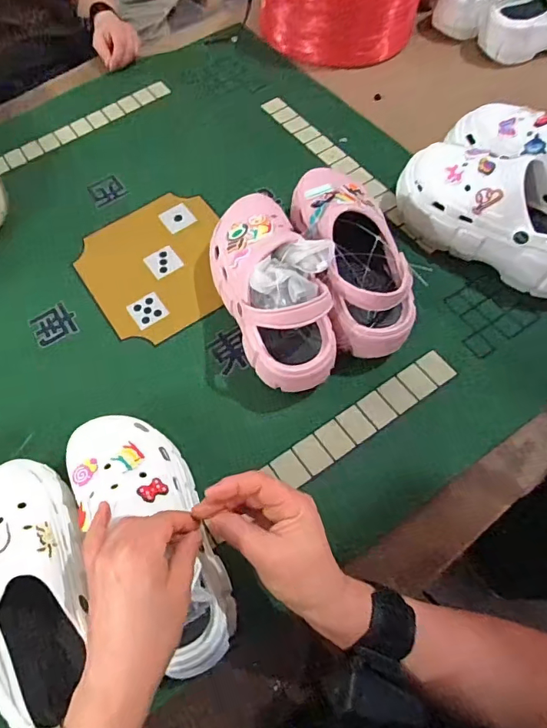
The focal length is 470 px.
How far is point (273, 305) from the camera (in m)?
0.512
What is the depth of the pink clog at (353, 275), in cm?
57.7
